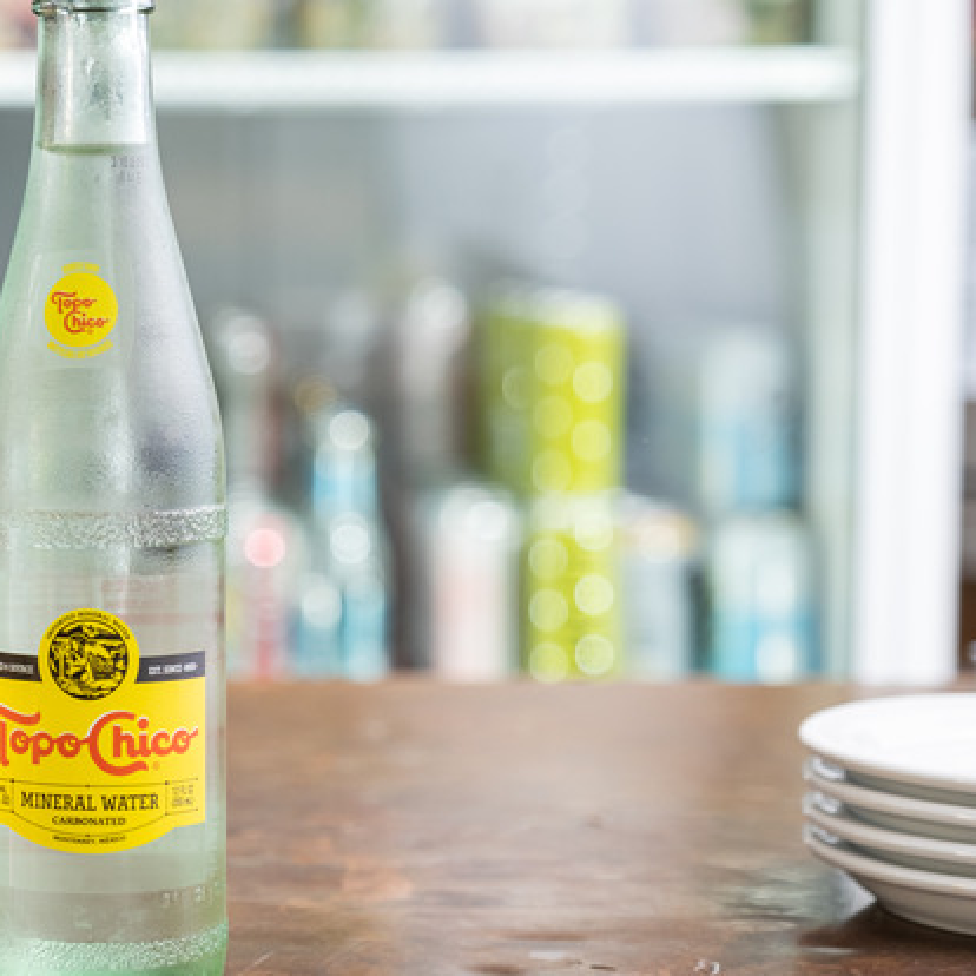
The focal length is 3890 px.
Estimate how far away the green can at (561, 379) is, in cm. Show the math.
Opposite edges: (552, 288), (552, 493)
True size: about 14.3 cm
Size in the image = 493 - 288 = 205 px
Distance from the camera = focal length * true size / size in the image = 3890 * 14.3 / 205 = 271.4 cm
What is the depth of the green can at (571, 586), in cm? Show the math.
Opposite edges: (568, 494), (574, 678)
True size: about 13.0 cm
Size in the image = sqrt((574 - 568)^2 + (678 - 494)^2) = 184 px
Distance from the camera = focal length * true size / size in the image = 3890 * 13.0 / 184 = 274.8 cm
